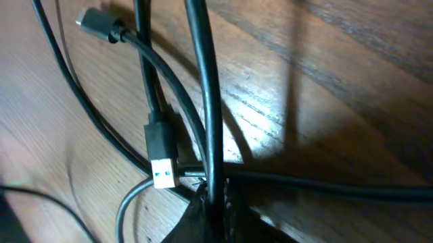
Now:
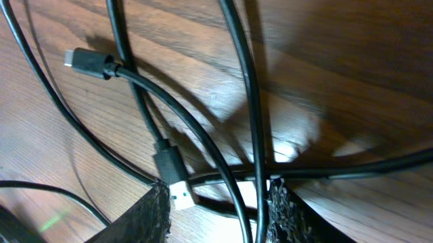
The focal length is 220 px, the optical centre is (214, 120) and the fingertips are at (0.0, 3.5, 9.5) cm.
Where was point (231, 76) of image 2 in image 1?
[277, 56]
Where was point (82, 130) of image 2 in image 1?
[79, 94]
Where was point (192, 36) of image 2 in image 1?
[244, 0]
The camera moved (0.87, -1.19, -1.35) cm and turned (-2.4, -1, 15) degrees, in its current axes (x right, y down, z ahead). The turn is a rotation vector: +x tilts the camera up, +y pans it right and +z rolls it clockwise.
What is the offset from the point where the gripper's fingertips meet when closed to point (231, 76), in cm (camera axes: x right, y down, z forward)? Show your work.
In image 1: (277, 56)
Lens distortion: small
With the camera's turn undone = (277, 56) rotated by (2.4, 1, -15) degrees = (262, 31)
Shift in y = 31 − 76 = -45 px
Pixels from centre = 31 − 120 = -89 px
Depth = (focal length × move down − pixels from centre × move ahead) / shift = (220 × (-1.19) − (-89) × (-1.35)) / (-45) = (-261.8 − 120.15) / (-45) = -381.95 / (-45) = 8.5 cm
Right of the camera = (x − centre x) × depth / focal length = (231 − 214) × 8.5 / 220 = 0.7 cm
Down from the camera = (y − centre y) × depth / focal length = (76 − 120) × 8.5 / 220 = -1.7 cm
From the fingertips = (right, down, depth) − fingertips = (0.7, -1.7, 8.5) − (0.0, 3.5, 9.5) = (0.7, -5.2, -1.0) cm
Would closing now pinch that exact spot? no
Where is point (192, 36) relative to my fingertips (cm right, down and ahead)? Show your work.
In image 1: (244, 0)
Lens distortion: small
With the camera's turn undone = (244, 0) rotated by (2.4, 1, -15) degrees = (214, -17)
Shift in y = -17 − 36 = -53 px
Pixels from centre = -17 − 120 = -137 px
Depth = (focal length × move down − pixels from centre × move ahead) / shift = (220 × (-1.19) − (-137) × (-1.35)) / (-53) = (-261.8 − 184.95) / (-53) = -446.75 / (-53) = 8.4 cm
Right of the camera = (x − centre x) × depth / focal length = (192 − 214) × 8.4 / 220 = -0.8 cm
Down from the camera = (y − centre y) × depth / focal length = (36 − 120) × 8.4 / 220 = -3.2 cm
From the fingertips = (right, down, depth) − fingertips = (-0.8, -3.2, 8.4) − (0.0, 3.5, 9.5) = (-0.8, -6.7, -1.1) cm
Would closing now pinch that exact spot? no
